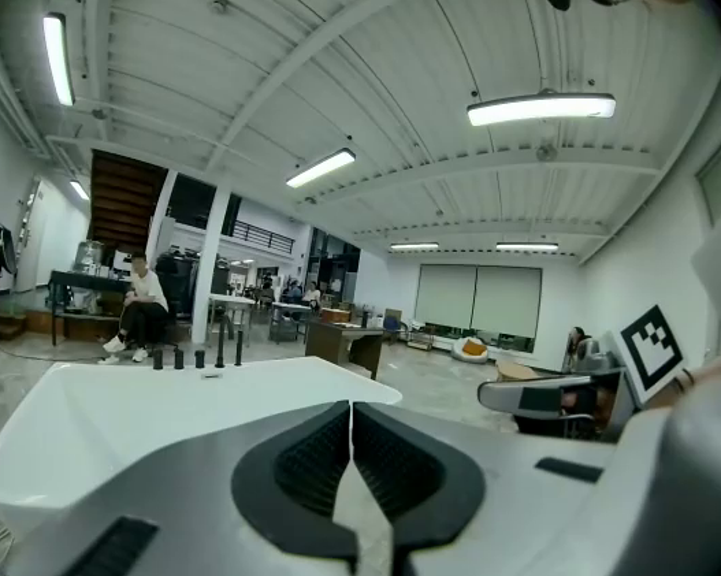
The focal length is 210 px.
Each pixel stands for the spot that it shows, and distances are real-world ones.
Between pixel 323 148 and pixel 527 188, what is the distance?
9.499 ft

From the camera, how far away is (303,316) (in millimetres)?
4710

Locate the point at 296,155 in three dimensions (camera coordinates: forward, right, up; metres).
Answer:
(2.633, -0.896, 1.922)

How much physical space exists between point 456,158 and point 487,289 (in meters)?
3.853

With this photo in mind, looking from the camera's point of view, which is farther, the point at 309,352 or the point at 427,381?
the point at 427,381

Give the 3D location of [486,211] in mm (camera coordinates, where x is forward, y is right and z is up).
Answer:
(3357, 2267, 1395)

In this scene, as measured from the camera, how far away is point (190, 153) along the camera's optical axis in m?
2.365

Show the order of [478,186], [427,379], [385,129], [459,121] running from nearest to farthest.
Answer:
1. [459,121]
2. [385,129]
3. [478,186]
4. [427,379]

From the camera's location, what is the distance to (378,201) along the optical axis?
377.9 cm

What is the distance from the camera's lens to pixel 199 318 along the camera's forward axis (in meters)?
2.756

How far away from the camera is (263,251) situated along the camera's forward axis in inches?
219.93

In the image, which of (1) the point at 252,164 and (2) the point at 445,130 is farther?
(1) the point at 252,164

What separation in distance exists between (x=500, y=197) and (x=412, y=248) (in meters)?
2.380

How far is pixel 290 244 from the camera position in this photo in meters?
6.227

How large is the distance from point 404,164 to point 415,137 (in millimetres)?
567

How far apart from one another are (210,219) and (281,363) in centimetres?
306.3

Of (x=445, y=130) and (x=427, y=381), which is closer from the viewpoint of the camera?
(x=445, y=130)

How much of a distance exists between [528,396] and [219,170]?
4245mm

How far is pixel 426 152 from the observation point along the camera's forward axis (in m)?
2.257

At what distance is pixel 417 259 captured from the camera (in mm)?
5573

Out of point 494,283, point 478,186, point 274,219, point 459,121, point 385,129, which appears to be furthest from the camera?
point 274,219

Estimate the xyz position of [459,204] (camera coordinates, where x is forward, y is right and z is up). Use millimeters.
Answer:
(3362, 1727, 1472)

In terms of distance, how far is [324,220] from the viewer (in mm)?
4746
